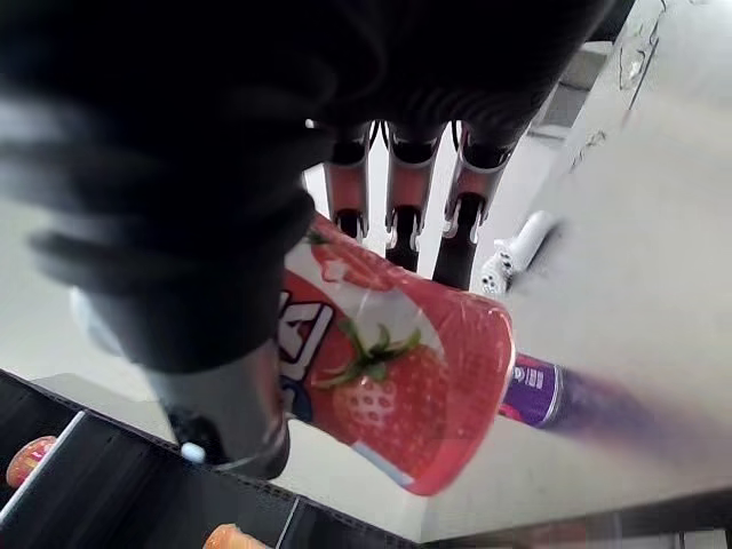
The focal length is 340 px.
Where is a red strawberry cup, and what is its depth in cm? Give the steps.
Pixel: (397, 360)
Edge pixels: (341, 441), (419, 278)
Size in the image = sqrt((419 - 341)^2 + (441 - 278)^2) = 181 px
Physical size: about 4.8 cm
Depth = focal length * physical size / size in the image = 340 * 4.8 / 181 = 9.0 cm
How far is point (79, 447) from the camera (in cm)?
60.8
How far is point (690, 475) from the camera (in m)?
0.152
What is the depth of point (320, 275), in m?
0.093
